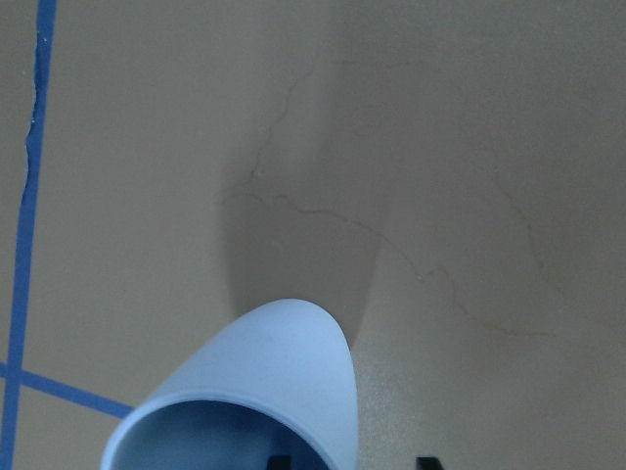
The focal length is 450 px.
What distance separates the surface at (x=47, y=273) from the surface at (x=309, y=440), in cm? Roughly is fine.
About 20 cm
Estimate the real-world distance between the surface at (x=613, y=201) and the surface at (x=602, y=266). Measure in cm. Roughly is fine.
About 3 cm
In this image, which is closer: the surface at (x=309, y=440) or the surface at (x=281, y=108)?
The surface at (x=309, y=440)
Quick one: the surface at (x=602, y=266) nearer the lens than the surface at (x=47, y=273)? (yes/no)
Yes
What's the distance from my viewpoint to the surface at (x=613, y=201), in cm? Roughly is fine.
About 20 cm
